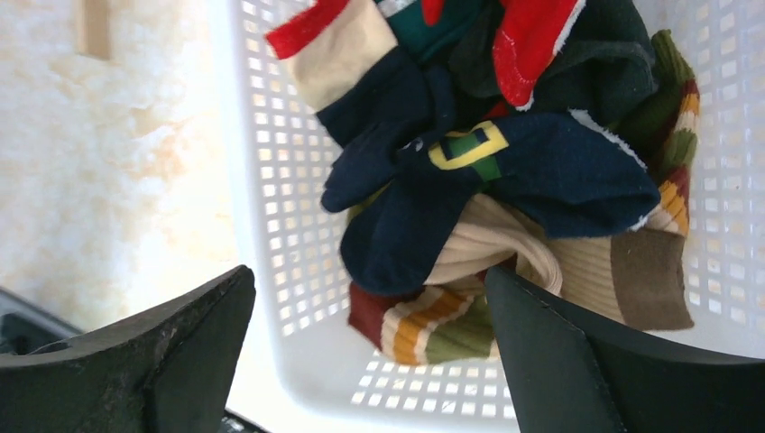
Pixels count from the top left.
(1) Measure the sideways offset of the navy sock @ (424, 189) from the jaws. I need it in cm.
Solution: That's 2.7cm right.
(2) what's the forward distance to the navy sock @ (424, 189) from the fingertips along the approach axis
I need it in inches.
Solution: 2.8in.
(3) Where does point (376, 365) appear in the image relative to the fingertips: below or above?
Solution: Point (376, 365) appears below the fingertips in the image.
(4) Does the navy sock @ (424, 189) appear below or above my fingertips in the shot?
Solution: In the shot, the navy sock @ (424, 189) is above the fingertips.
